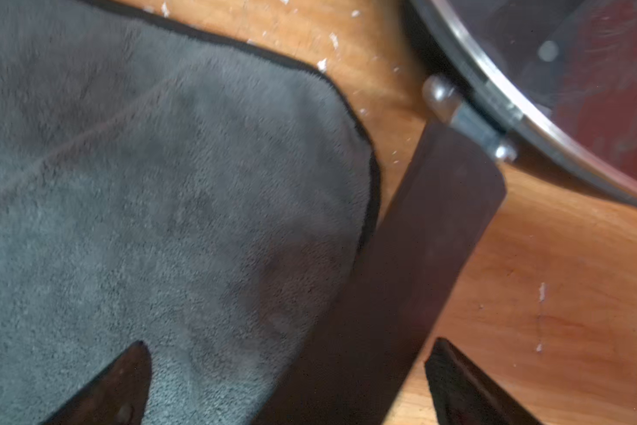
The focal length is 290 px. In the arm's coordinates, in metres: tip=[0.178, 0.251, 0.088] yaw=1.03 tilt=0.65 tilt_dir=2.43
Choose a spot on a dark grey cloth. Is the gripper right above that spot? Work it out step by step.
Dark grey cloth: at (129, 177)
Going straight down, the gripper lands at: (276, 308)
Gap right in the image ~ -0.086 m
Gap up in the image ~ 0.067 m
Image right, in the arm's axes = (cos(yaw), sin(yaw)) = (cos(1.03), sin(1.03)) = (0.515, 0.857)
Image up, in the arm's axes = (-sin(yaw), cos(yaw)) = (-0.857, 0.515)
Move = gap right * image right + gap up * image up = -0.086 * (0.515, 0.857) + 0.067 * (-0.857, 0.515) = (-0.102, -0.039) m
New position = tip + move = (0.178, 0.251) + (-0.102, -0.039) = (0.076, 0.212) m
Length of the move = sqrt((-0.102)**2 + (-0.039)**2) = 0.109 m
Lined up (within 0.02 m)? 0.109 >= 0.02, so no
